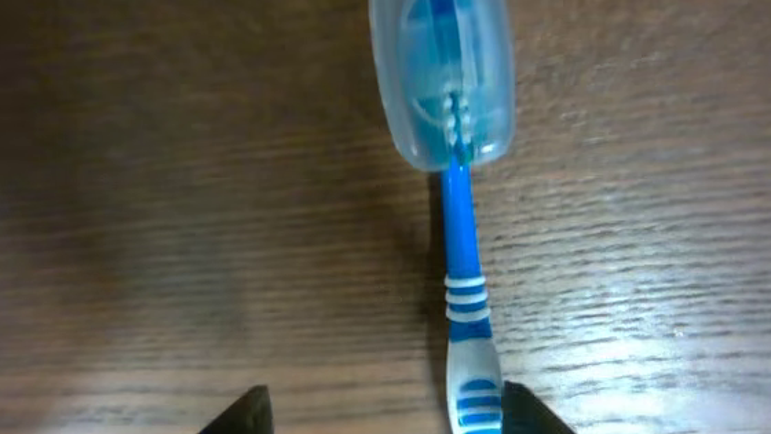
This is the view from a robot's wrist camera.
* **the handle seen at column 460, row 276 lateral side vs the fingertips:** right
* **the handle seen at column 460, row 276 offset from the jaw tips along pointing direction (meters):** 0.017
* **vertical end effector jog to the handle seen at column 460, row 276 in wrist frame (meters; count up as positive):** 0.023
